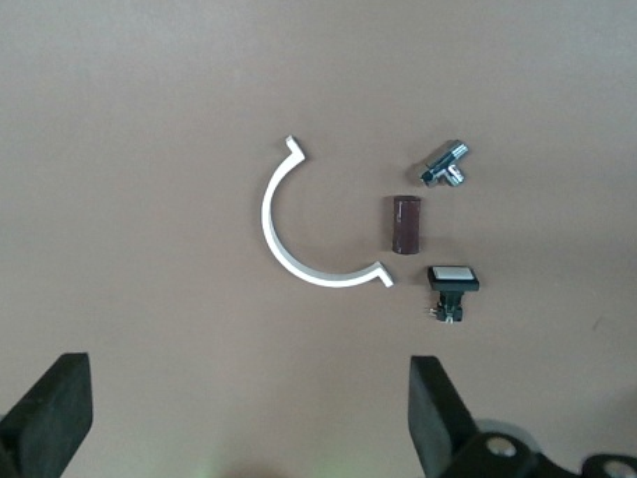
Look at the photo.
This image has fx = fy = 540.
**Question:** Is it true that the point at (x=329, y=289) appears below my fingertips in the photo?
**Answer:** No.

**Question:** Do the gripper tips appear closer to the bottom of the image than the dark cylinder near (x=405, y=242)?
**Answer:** Yes.

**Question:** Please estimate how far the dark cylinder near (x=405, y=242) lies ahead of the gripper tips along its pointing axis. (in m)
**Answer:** About 0.423 m.

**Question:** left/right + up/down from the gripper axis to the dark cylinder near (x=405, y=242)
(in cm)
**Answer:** It's 14.2 cm to the right and 4.1 cm down in the gripper's frame.

